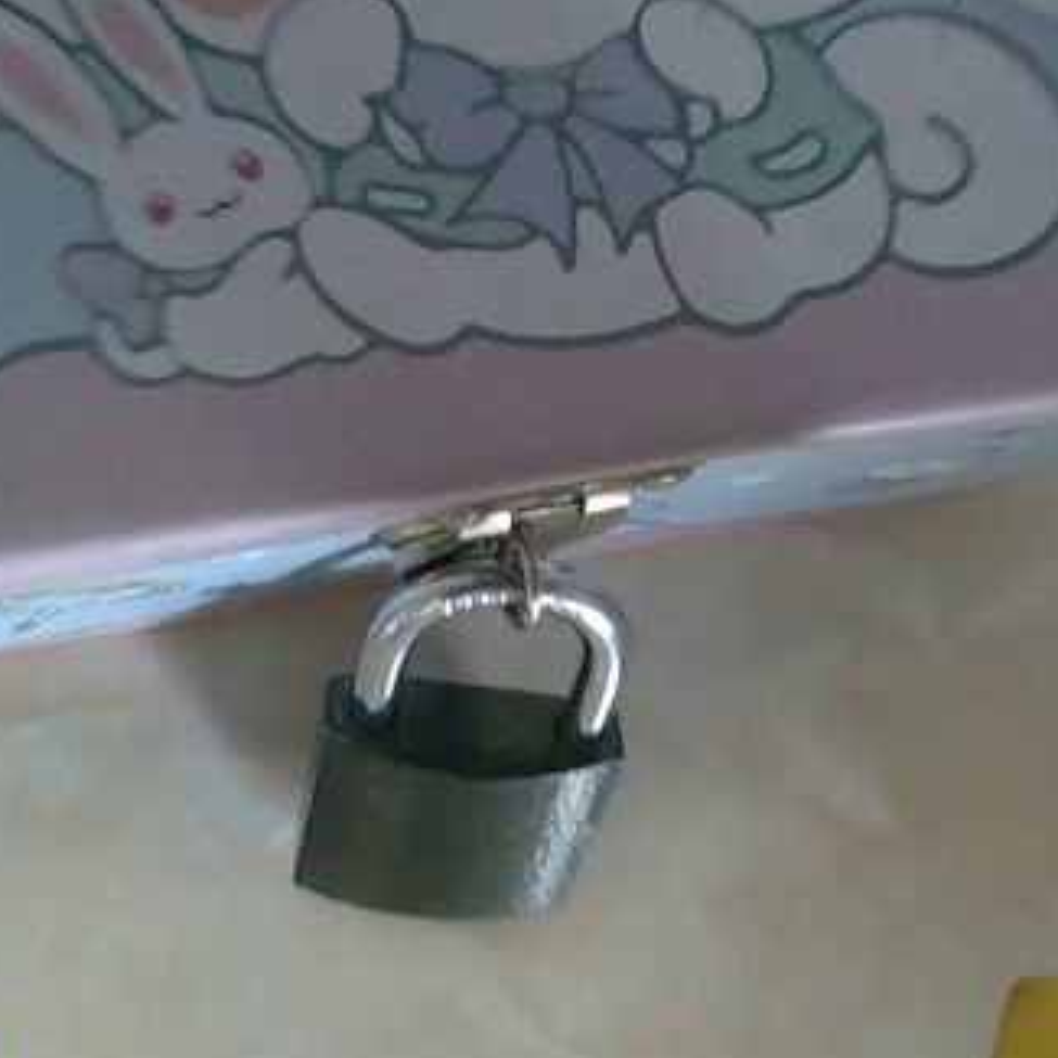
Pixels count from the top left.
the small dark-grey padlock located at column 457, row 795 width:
31 millimeters.
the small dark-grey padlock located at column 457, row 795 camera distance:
132 millimeters.
